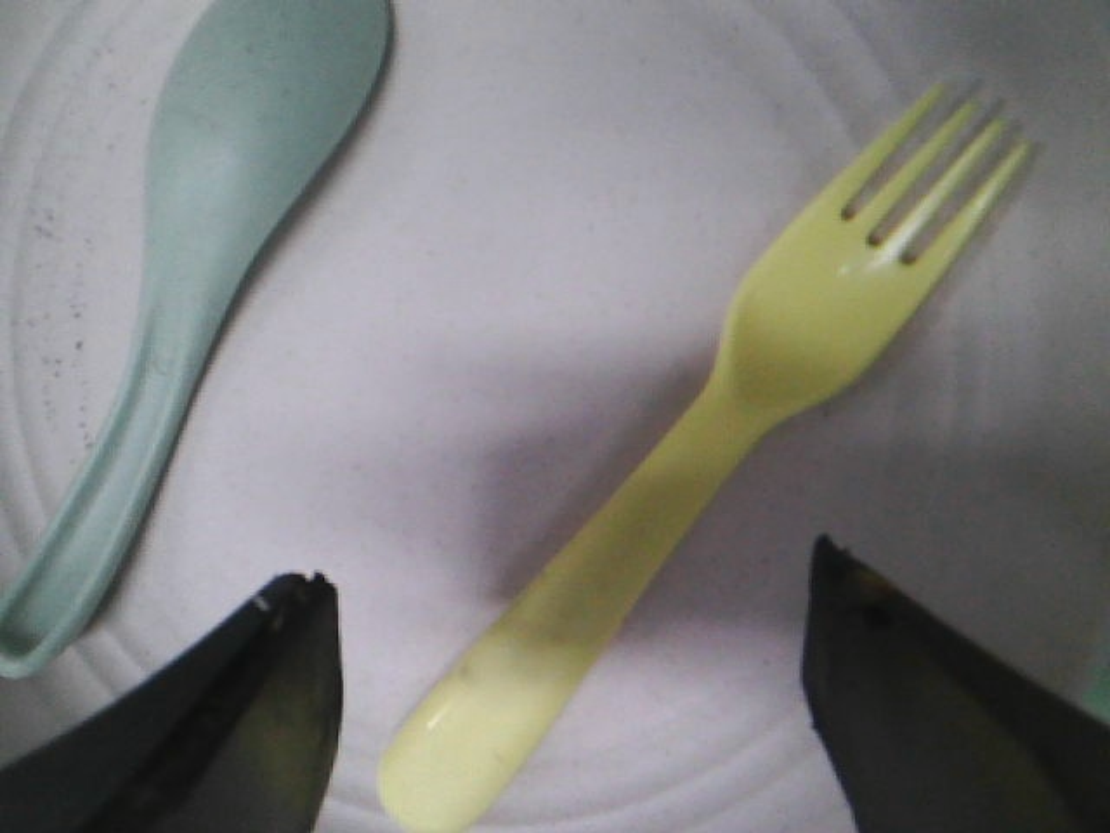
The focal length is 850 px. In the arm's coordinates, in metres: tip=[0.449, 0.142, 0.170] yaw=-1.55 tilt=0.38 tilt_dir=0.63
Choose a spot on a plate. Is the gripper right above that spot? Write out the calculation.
Plate: at (479, 321)
Where the gripper would land: (610, 570)
Offset right in the image ~ -0.024 m
Offset up in the image ~ 0.044 m
Image right, in the arm's axes = (cos(yaw), sin(yaw)) = (cos(-1.55), sin(-1.55)) = (0.021, -1.000)
Image up, in the arm's axes = (-sin(yaw), cos(yaw)) = (1.000, 0.021)
Move = offset right * image right + offset up * image up = -0.024 * (0.021, -1.000) + 0.044 * (1.000, 0.021) = (0.043, 0.025) m
Target = tip + move = (0.449, 0.142) + (0.043, 0.025) = (0.492, 0.167) m
Distance to move = sqrt(0.043**2 + 0.025**2) = 0.050 m
Lined up (within 0.02 m)? 0.050 >= 0.02, so no
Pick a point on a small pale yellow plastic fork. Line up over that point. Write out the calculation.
Small pale yellow plastic fork: at (835, 287)
Where the gripper would land: (610, 570)
Offset right in the image ~ 0.038 m
Offset up in the image ~ 0.047 m
Image right, in the arm's axes = (cos(yaw), sin(yaw)) = (cos(-1.55), sin(-1.55)) = (0.021, -1.000)
Image up, in the arm's axes = (-sin(yaw), cos(yaw)) = (1.000, 0.021)
Move = offset right * image right + offset up * image up = 0.038 * (0.021, -1.000) + 0.047 * (1.000, 0.021) = (0.048, -0.037) m
Target = tip + move = (0.449, 0.142) + (0.048, -0.037) = (0.497, 0.105) m
Distance to move = sqrt(0.048**2 + (-0.037)**2) = 0.061 m
Lined up to begin with (within 0.02 m)? 0.061 >= 0.02, so no
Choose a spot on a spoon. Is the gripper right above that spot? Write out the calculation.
Spoon: at (271, 78)
Where the gripper would land: (610, 570)
Offset right in the image ~ -0.052 m
Offset up in the image ~ 0.084 m
Image right, in the arm's axes = (cos(yaw), sin(yaw)) = (cos(-1.55), sin(-1.55)) = (0.021, -1.000)
Image up, in the arm's axes = (-sin(yaw), cos(yaw)) = (1.000, 0.021)
Move = offset right * image right + offset up * image up = -0.052 * (0.021, -1.000) + 0.084 * (1.000, 0.021) = (0.083, 0.054) m
Target = tip + move = (0.449, 0.142) + (0.083, 0.054) = (0.532, 0.196) m
Distance to move = sqrt(0.083**2 + 0.054**2) = 0.099 m
Lined up (within 0.02 m)? 0.099 >= 0.02, so no
